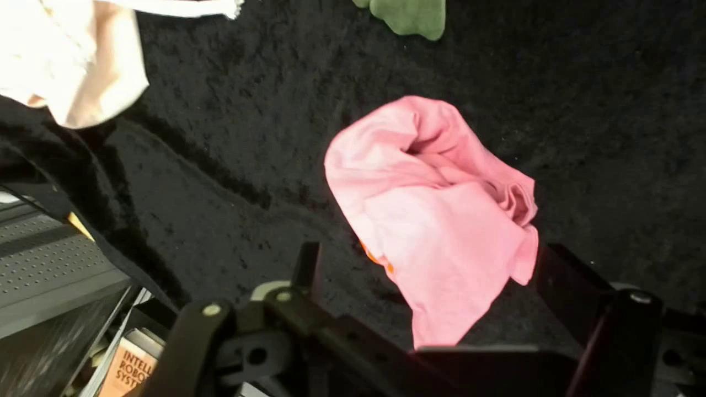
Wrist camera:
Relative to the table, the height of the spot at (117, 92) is 0.6in.
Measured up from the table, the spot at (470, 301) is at 1.8in.
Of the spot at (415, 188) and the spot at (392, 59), the spot at (415, 188) is higher.
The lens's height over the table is 13.7in.
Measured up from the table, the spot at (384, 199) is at 2.4in.
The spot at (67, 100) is 1.9in above the table.
